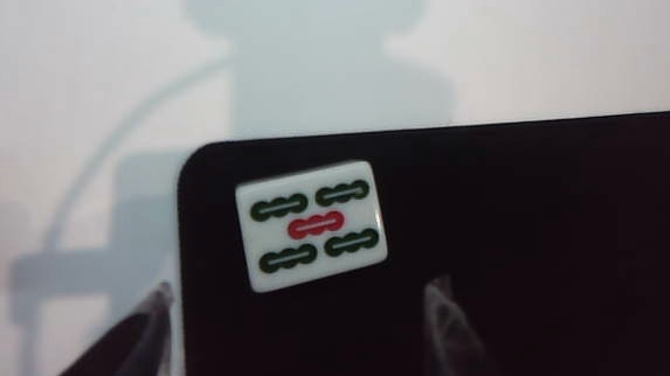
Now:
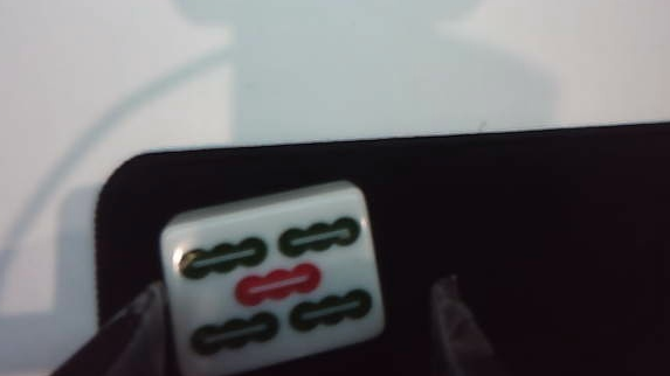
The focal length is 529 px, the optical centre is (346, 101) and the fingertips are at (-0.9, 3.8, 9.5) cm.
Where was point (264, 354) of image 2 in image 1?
[309, 272]
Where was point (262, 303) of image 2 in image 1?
[305, 237]
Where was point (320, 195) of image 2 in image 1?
[341, 166]
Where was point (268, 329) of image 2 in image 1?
[310, 255]
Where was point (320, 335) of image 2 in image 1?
[346, 259]
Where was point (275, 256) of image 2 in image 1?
[313, 206]
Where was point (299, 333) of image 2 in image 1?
[331, 257]
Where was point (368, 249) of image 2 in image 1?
[375, 201]
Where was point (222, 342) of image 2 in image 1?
[280, 264]
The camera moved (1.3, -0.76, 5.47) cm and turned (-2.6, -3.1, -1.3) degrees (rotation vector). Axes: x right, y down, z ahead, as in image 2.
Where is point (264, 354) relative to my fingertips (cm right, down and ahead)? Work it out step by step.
Same point in image 1: (309, 272)
Lens distortion: small
Corrected for the turn = (309, 272) rotated by (2.6, 3.1, 1.3) degrees = (334, 245)
Shift in y = 245 - 354 = -109 px
Pixels from centre = 245 - 101 = 144 px
Depth = (focal length × move down - pixels from centre × move ahead) / shift = (529 × (-0.76) - 144 × 5.47) / (-109) = (-402.04 - 787.68) / (-109) = -1189.72 / (-109) = 10.9 cm
Right of the camera = (x - centre x) × depth / focal length = (264 - 346) × 10.9 / 529 = -1.7 cm
Down from the camera = (y - centre y) × depth / focal length = (354 - 101) × 10.9 / 529 = 5.2 cm
Offset = (right, down, depth) - fingertips = (-1.7, 5.2, 10.9) - (-0.9, 3.8, 9.5) = (-0.8, 1.4, 1.4) cm
If I closed now, would that point be between the fingertips? no
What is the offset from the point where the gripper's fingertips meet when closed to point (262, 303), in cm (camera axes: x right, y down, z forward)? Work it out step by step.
Same point in image 1: (305, 237)
Lens distortion: small
Corrected for the turn = (305, 237) rotated by (2.6, 3.1, 1.3) degrees = (331, 211)
Shift in y = 211 - 303 = -92 px
Pixels from centre = 211 - 101 = 110 px
Depth = (focal length × move down - pixels from centre × move ahead) / shift = (529 × (-0.76) - 110 × 5.47) / (-92) = (-402.04 - 601.7) / (-92) = -1003.74 / (-92) = 10.9 cm
Right of the camera = (x - centre x) × depth / focal length = (262 - 346) × 10.9 / 529 = -1.7 cm
Down from the camera = (y - centre y) × depth / focal length = (303 - 101) × 10.9 / 529 = 4.2 cm
Offset = (right, down, depth) - fingertips = (-1.7, 4.2, 10.9) - (-0.9, 3.8, 9.5) = (-0.8, 0.4, 1.4) cm
If I closed now, would that point be between the fingertips? maybe
